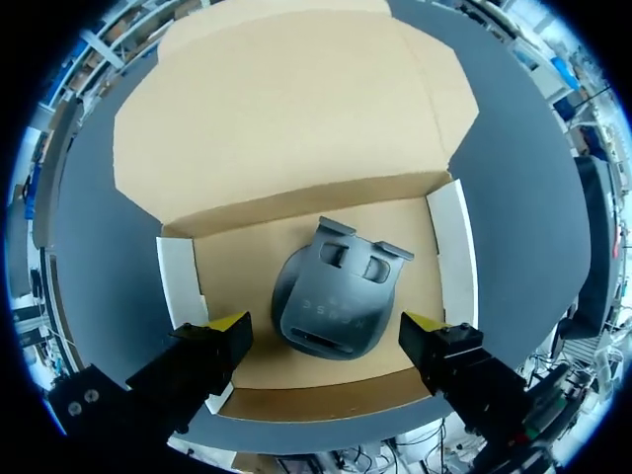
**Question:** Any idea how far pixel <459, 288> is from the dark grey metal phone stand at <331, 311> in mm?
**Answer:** roughly 93 millimetres

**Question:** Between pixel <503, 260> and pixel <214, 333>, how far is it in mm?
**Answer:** roughly 234 millimetres

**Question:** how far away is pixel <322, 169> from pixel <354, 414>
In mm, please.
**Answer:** roughly 156 millimetres

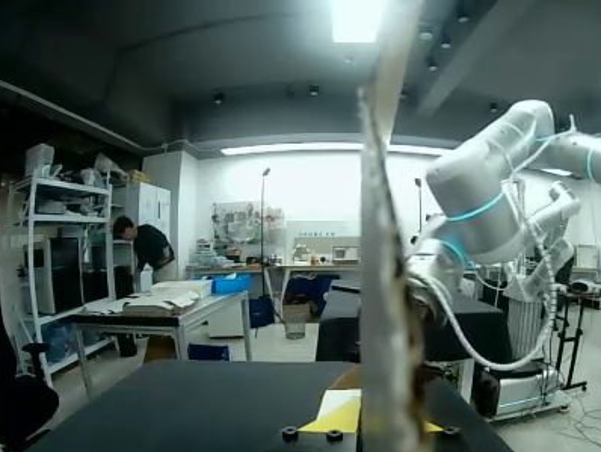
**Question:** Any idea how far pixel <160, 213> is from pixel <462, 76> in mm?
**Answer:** roughly 3950 millimetres

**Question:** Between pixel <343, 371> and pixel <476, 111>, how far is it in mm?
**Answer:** roughly 4903 millimetres

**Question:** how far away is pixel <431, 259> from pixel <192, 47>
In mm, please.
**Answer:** roughly 3707 millimetres

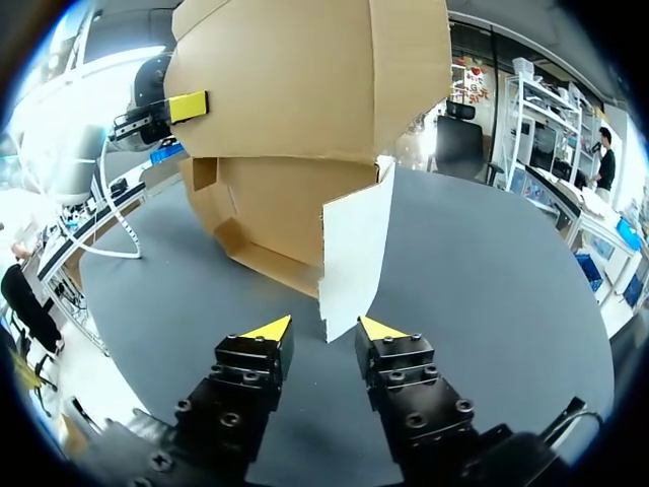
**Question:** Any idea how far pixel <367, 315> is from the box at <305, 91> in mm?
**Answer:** roughly 185 millimetres

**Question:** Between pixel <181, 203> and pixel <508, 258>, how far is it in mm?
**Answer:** roughly 707 millimetres

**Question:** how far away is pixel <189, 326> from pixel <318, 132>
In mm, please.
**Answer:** roughly 217 millimetres

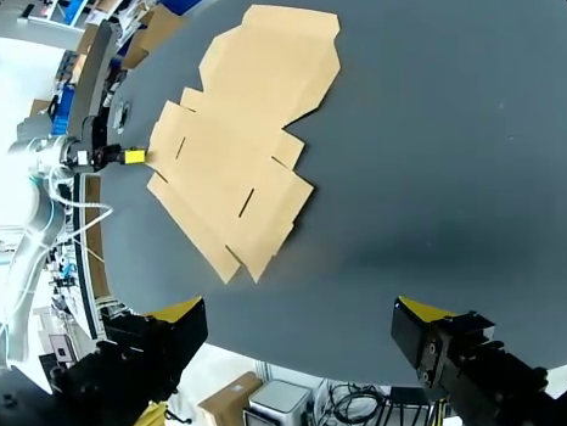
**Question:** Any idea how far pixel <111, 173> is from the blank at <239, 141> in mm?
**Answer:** roughly 533 millimetres

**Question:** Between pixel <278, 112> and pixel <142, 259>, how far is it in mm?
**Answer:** roughly 432 millimetres

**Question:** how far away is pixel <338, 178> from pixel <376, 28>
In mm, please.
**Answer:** roughly 205 millimetres

